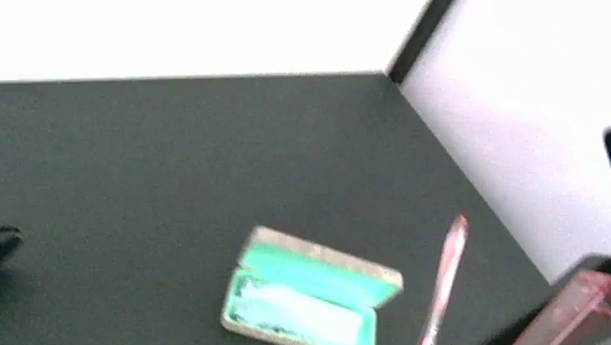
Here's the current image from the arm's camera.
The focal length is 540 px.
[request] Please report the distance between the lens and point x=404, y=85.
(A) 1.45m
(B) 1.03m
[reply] B
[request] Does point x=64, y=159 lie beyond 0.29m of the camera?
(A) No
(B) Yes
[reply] B
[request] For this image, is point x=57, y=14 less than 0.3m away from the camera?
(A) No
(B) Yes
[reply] A
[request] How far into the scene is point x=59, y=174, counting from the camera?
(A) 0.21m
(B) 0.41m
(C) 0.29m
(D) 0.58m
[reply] D
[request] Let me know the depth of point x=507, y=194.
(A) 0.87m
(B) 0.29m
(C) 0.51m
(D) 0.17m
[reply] A
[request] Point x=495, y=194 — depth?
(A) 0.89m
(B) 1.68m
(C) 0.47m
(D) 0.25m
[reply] A
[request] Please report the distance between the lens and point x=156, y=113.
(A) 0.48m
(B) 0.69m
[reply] B
